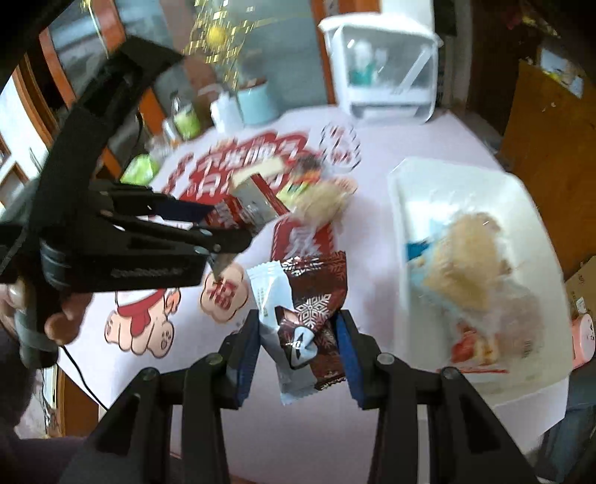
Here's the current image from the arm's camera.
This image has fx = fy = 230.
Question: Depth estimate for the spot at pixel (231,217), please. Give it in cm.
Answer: I'd estimate 17 centimetres.

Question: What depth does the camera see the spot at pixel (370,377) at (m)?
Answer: That's 0.07 metres.

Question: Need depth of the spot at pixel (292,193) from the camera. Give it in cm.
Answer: 38 centimetres, roughly.

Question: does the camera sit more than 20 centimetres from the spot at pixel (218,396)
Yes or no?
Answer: No.

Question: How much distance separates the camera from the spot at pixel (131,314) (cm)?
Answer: The spot at pixel (131,314) sits about 33 centimetres away.

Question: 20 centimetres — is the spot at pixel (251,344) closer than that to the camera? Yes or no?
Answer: Yes.

